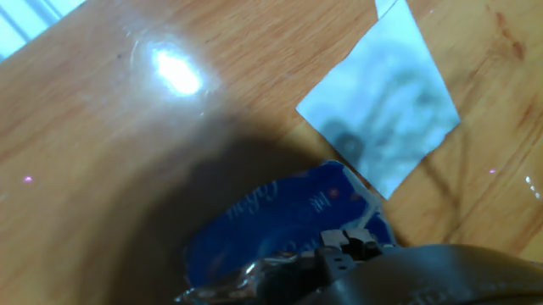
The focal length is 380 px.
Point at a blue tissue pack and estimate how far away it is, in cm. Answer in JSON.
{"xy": [319, 200], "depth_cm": 29.0}
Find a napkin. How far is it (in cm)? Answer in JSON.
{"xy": [377, 107], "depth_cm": 32.6}
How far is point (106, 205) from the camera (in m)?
0.284
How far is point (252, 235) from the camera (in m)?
0.278
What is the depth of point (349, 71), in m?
0.316
